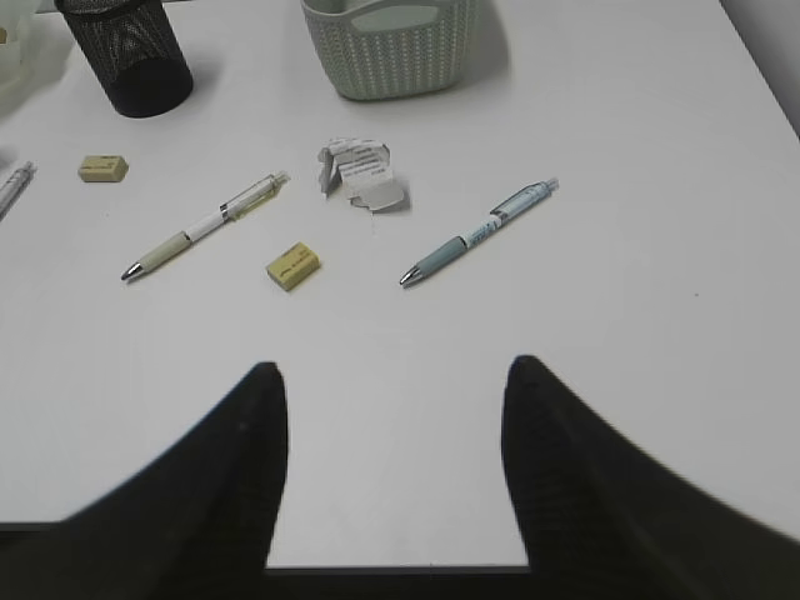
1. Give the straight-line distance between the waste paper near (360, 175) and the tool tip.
34.6 centimetres
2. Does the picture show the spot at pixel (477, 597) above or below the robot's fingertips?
below
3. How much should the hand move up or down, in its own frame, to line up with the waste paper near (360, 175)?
down: 4.6 centimetres
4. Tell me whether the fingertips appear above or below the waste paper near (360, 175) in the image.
below
